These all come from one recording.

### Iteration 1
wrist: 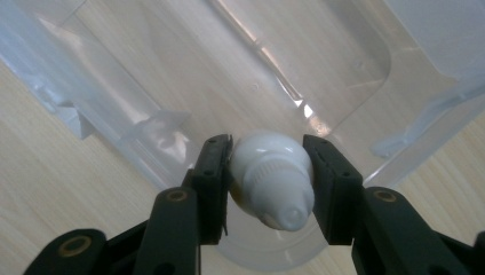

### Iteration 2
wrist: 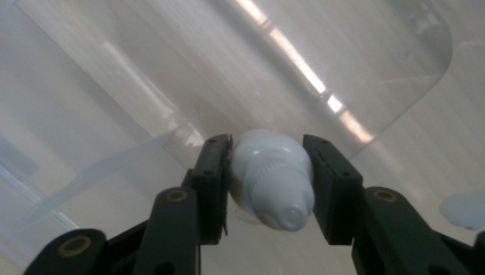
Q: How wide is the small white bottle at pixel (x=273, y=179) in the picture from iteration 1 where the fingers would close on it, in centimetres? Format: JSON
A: {"value_cm": 2.6}
